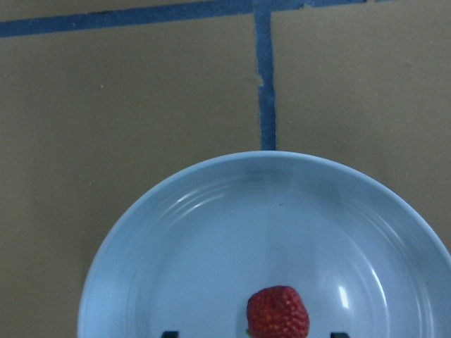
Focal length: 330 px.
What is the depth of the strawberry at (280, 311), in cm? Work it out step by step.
Real span ≈ 3.3 cm
Opposite edges: (246, 311), (306, 311)
Span in the image = 306 - 246 = 60 px
Depth = focal length × real span / span in the image = 330 × 3.3 / 60 = 18.1 cm
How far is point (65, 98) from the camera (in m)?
0.20
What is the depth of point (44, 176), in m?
0.20
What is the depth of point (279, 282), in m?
0.18
